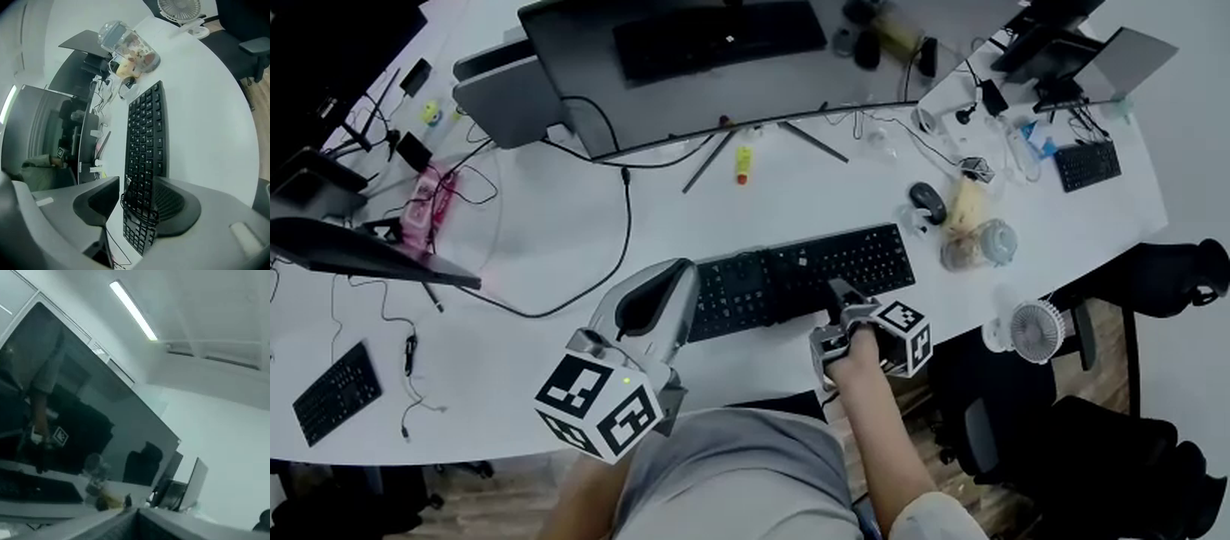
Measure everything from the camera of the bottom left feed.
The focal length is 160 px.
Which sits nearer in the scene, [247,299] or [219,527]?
[219,527]

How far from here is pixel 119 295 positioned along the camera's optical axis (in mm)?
2323

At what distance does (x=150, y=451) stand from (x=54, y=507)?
1.044 feet

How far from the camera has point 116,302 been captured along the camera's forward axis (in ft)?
10.42

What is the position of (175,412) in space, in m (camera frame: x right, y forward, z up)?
(0.826, 3.308, -0.148)

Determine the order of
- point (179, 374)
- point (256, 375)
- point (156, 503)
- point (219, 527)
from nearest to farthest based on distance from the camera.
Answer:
point (219, 527), point (156, 503), point (256, 375), point (179, 374)

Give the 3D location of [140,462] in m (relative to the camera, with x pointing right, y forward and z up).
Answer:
(0.017, 0.482, -0.178)

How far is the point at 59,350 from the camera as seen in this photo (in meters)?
0.25

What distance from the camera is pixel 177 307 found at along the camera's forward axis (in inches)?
110.72

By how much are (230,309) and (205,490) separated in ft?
9.76

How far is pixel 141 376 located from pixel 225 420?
2.23 m

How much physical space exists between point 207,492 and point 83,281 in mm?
4250

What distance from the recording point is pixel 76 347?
0.27 meters

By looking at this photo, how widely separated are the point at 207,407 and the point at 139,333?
7.472ft

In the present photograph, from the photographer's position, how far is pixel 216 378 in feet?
10.72

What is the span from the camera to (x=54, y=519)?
301mm

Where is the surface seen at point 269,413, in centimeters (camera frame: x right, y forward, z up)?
(236.1, 240.7, -8.6)

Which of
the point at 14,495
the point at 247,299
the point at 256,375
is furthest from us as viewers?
the point at 256,375

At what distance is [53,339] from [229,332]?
10.885 feet

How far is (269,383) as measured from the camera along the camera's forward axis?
8.733 feet

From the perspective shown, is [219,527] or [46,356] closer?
[219,527]

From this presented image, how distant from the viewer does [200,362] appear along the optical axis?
3.69 metres

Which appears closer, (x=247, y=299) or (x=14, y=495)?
(x=14, y=495)
